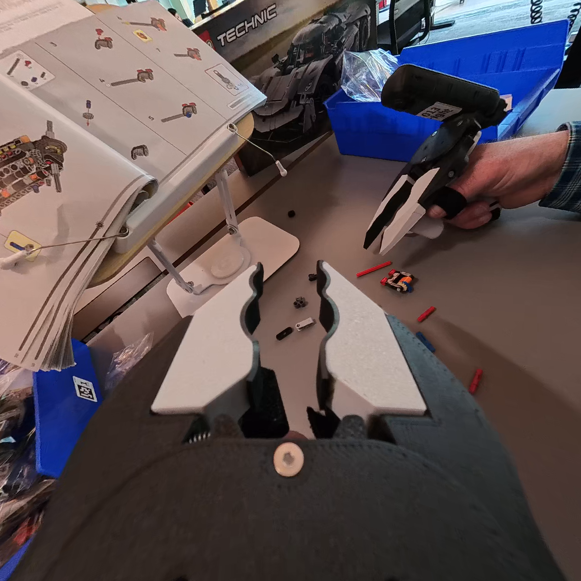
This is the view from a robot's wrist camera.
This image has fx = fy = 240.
depth at the instruction booklet near (126, 126) ... 27 centimetres
the assembly near (397, 280) z distance from camera ... 31 centimetres
deeper object, the spot at (247, 255) vs the dark grey connector near (300, 302) ... the spot at (247, 255)
the axle near (373, 269)–the assembly near (397, 280) distance ... 4 centimetres
